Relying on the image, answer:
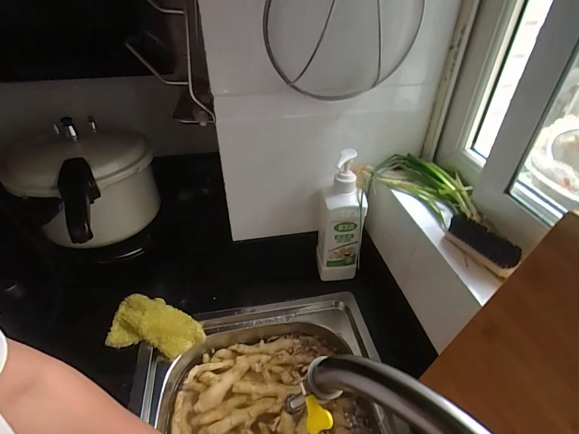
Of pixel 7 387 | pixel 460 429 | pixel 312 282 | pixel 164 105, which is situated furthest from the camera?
pixel 164 105

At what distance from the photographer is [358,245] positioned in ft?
2.10

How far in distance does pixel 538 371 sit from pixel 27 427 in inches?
18.98

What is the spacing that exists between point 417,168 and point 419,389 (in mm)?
487

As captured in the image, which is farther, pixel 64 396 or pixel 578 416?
pixel 64 396

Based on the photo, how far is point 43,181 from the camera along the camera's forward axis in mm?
559

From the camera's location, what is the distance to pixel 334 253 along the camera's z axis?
644mm

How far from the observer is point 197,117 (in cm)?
56.6

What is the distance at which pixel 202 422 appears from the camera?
1.809ft

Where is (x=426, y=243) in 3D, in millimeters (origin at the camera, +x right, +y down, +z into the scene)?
(255, 50, 602)

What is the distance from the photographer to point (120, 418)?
1.244ft

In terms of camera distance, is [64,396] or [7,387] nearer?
[7,387]

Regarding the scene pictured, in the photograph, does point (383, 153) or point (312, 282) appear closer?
point (383, 153)

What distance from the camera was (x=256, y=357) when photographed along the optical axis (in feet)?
2.06

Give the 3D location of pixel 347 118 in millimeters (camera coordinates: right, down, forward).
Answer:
(102, -171, 561)

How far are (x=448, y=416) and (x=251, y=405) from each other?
484mm

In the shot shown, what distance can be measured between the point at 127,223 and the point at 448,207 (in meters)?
0.66

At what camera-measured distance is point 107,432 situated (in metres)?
0.36

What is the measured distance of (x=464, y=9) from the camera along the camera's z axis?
1.602 ft

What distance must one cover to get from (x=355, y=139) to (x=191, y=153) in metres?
0.59

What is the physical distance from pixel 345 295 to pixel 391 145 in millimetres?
312

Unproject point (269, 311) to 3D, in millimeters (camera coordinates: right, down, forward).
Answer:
(-39, 189, 645)

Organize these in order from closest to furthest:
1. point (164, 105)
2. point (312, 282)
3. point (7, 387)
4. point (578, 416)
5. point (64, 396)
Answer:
point (578, 416), point (7, 387), point (64, 396), point (312, 282), point (164, 105)
